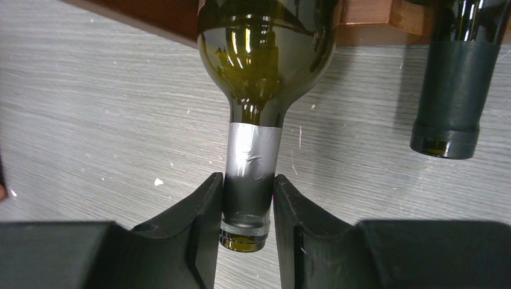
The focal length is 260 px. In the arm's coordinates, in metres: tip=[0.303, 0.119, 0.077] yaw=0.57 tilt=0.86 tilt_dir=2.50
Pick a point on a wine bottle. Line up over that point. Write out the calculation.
Wine bottle: at (267, 45)
Where the gripper would land: (247, 179)
Error right in the image ≈ 0.022 m
Error up in the image ≈ 0.063 m
Image right, in the arm's axes = (cos(yaw), sin(yaw)) = (cos(0.57), sin(0.57)) = (0.842, 0.540)
Image up, in the arm's axes = (-sin(yaw), cos(yaw)) = (-0.540, 0.842)
Move = error right · image right + error up · image up = 0.022 · (0.842, 0.540) + 0.063 · (-0.540, 0.842) = (-0.015, 0.065) m
Target = tip + move = (0.303, 0.119) + (-0.015, 0.065) = (0.288, 0.184) m
Distance to move = √((-0.015)² + 0.065²) = 0.067 m
Already lined up (within 0.02 m)? 0.067 ≥ 0.02, so no
